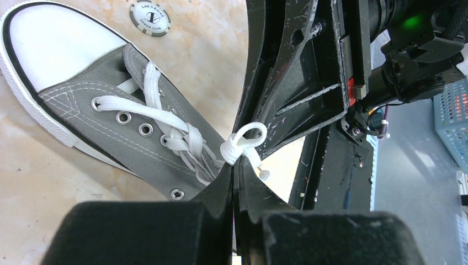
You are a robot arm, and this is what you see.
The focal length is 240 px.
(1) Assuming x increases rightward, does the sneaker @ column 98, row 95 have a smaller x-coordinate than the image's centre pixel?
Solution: yes
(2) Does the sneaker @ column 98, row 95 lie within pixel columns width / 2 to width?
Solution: no
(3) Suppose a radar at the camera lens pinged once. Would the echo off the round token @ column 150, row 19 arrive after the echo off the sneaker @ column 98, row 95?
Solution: yes
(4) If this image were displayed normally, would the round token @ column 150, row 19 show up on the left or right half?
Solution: left
